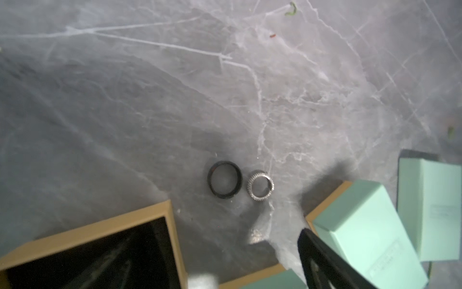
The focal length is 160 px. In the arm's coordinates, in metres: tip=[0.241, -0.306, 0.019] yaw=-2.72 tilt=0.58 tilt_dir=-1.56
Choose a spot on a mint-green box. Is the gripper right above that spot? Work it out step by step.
Mint-green box: pixel (360, 227)
Where the gripper would land: (220, 230)
Gap right in the picture ≈ 0.081 m
Gap up in the picture ≈ 0.003 m
Picture right, in the arm's axes = (cos(yaw), sin(yaw)) = (cos(-2.72), sin(-2.72)) = (-0.912, -0.409)
Picture up, in the arm's axes = (-sin(yaw), cos(yaw)) = (0.409, -0.912)
Move = gap right * picture right + gap up * picture up = 0.081 * (-0.912, -0.409) + 0.003 * (0.409, -0.912) = (-0.073, -0.036) m
Goal = tip + move = (0.241, -0.306) + (-0.073, -0.036) = (0.168, -0.342) m
Distance to move = sqrt((-0.073)^2 + (-0.036)^2) = 0.081 m
Lined up (within 0.02 m)? 0.081 >= 0.02, so no
